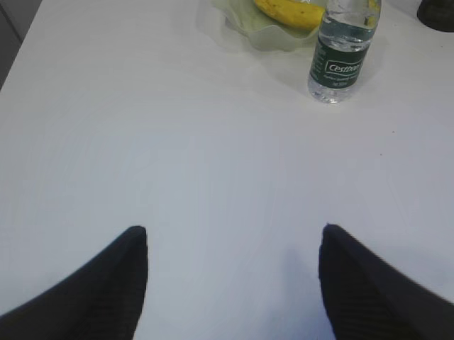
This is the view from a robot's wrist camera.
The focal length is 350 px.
With respect to the fingers, the bottle seen at (350, 20) is located on the right.
From the wrist cam's viewpoint, getting the tool on the bottle seen at (350, 20) means going up.
The fingertips would draw level with the bottle seen at (350, 20) after a forward move of 297 millimetres.
